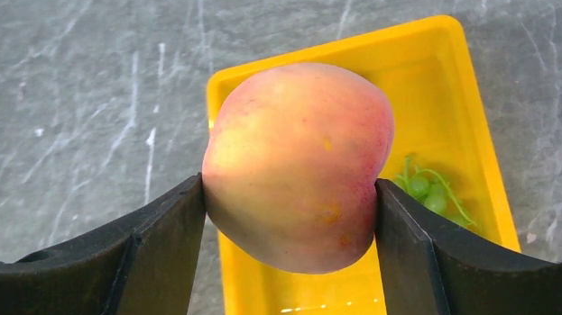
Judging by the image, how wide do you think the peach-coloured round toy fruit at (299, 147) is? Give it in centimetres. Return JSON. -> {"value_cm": 5.8}
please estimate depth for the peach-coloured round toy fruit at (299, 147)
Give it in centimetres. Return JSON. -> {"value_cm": 12.1}
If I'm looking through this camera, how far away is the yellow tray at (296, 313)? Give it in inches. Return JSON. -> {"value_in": 15.0}
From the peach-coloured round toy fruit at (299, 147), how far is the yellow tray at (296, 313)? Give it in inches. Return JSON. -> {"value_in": 12.3}
